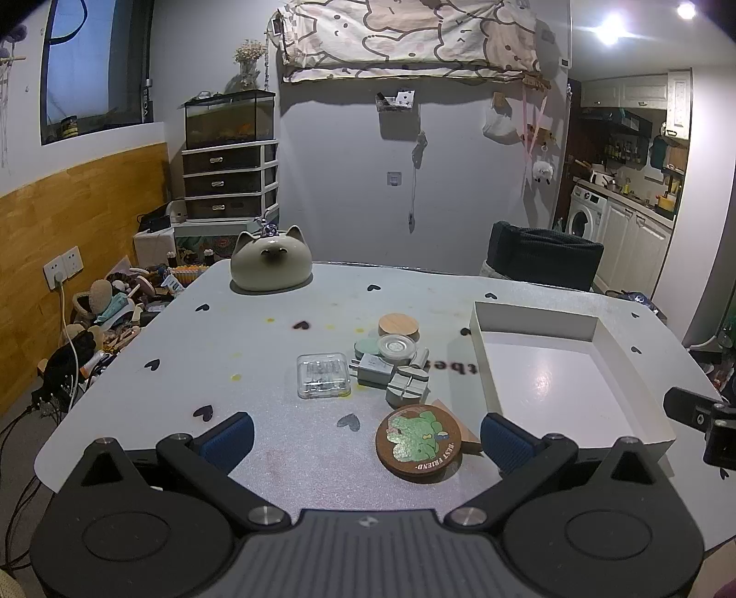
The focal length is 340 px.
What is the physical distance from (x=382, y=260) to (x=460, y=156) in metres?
0.539

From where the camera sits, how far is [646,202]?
6.541 ft

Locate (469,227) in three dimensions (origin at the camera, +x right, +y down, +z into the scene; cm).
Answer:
(40.9, -43.4, 129.0)

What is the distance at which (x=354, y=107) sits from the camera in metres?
1.076

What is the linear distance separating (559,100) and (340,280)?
1.130 meters

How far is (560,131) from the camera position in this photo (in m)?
1.004

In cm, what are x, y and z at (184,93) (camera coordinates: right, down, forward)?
(-77.8, -103.5, 103.3)

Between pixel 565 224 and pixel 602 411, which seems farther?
pixel 565 224

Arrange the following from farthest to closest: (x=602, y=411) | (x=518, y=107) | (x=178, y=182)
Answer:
(x=178, y=182), (x=518, y=107), (x=602, y=411)

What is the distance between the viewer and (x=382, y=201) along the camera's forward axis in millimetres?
1285

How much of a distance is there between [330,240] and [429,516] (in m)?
1.418

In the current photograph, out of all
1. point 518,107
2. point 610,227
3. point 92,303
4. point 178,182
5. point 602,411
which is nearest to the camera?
point 602,411

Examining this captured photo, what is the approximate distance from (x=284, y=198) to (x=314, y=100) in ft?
1.421

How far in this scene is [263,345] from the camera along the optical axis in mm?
535

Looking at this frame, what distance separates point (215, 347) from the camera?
52.3 centimetres

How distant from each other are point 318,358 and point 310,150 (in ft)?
3.394

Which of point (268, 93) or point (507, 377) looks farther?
point (268, 93)

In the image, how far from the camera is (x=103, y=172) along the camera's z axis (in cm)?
85.1

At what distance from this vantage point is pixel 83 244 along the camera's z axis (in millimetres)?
843

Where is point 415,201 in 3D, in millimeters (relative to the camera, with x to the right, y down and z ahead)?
(189, -529, 1267)

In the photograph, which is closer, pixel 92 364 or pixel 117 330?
pixel 92 364

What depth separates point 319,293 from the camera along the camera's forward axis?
2.251ft

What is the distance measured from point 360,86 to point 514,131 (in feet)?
1.958
